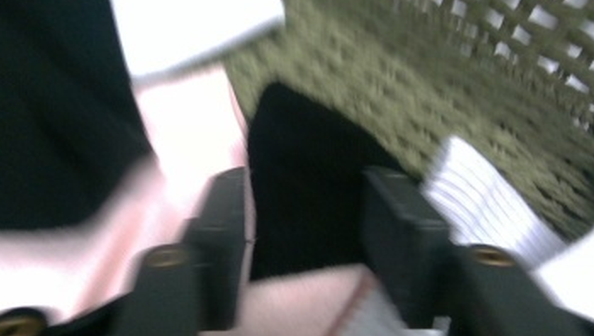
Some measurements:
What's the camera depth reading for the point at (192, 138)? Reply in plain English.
The depth is 12.4 cm.
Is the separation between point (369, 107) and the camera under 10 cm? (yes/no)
No
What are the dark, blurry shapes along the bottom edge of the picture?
The gripper's fingers
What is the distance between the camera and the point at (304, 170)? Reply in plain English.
It's about 10.9 cm away.
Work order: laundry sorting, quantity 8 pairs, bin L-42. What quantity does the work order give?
8 pairs
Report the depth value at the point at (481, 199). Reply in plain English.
13.2 cm from the camera.
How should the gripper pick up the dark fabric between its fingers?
Pinch a fold gently and lift
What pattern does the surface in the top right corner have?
It has rows of small, light-coloured holes.
